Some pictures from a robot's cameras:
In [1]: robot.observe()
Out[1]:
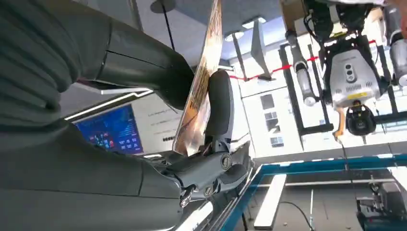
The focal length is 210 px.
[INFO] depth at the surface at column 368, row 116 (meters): 1.5
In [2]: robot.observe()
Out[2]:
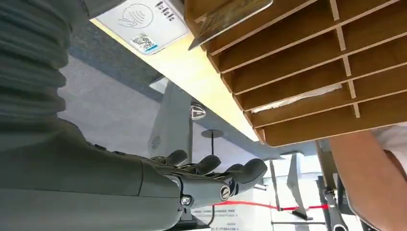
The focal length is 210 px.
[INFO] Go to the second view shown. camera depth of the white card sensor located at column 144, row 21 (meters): 0.2
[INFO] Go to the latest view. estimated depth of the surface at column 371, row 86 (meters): 0.2
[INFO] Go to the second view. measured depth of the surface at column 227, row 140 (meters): 2.9
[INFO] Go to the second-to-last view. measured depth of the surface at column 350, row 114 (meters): 1.6
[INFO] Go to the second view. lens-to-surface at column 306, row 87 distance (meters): 0.2
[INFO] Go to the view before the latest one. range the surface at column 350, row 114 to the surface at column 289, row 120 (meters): 3.9
